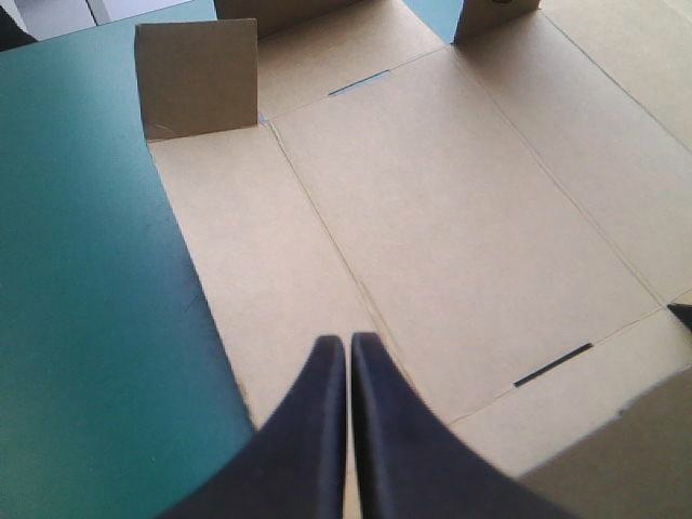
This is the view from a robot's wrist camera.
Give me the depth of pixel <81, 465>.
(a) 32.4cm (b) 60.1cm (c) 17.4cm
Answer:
a
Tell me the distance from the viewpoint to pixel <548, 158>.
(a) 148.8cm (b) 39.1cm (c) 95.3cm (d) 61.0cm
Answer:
b
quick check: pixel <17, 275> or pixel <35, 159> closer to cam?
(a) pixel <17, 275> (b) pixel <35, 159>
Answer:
a
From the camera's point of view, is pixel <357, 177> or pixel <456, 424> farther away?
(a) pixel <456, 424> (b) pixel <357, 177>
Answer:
b
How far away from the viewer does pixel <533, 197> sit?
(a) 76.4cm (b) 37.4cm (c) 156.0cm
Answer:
b
